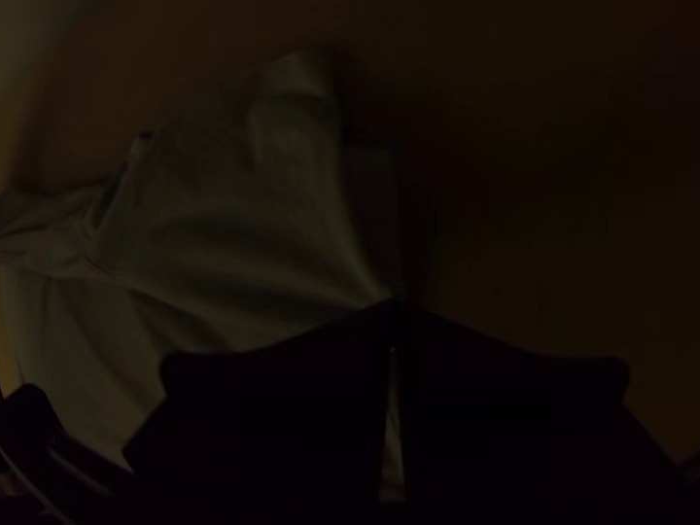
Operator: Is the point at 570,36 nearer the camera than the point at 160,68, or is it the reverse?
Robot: The point at 570,36 is closest.
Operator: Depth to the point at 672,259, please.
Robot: Roughly 136mm.
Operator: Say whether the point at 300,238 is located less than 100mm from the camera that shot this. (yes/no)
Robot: no
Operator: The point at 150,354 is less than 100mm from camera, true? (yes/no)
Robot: no
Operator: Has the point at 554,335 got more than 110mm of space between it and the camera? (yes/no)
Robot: yes
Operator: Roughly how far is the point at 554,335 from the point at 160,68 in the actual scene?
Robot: Looks like 336mm.
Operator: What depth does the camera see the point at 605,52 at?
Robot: I'd estimate 135mm.
